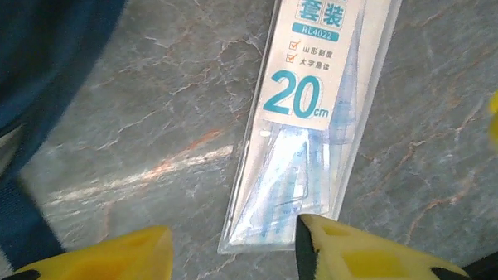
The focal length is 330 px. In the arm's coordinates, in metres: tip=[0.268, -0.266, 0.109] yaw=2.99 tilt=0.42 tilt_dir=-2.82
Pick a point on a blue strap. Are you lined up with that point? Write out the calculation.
Blue strap: pixel (20, 230)
Where the gripper would land: (170, 134)
Gap right in the picture ≈ -0.080 m
Gap up in the picture ≈ -0.041 m
Picture right, in the arm's axes = (cos(yaw), sin(yaw)) = (cos(2.99), sin(2.99)) = (-0.989, 0.151)
Picture up, in the arm's axes = (-sin(yaw), cos(yaw)) = (-0.151, -0.989)
Move = gap right × picture right + gap up × picture up = -0.080 × (-0.989, 0.151) + (-0.041) × (-0.151, -0.989) = (0.085, 0.028) m
New position = tip + move = (0.268, -0.266) + (0.085, 0.028) = (0.353, -0.238) m
Distance to move = √(0.085² + 0.028²) = 0.089 m
Lined up (within 0.02 m)? 0.089 ≥ 0.02, so no
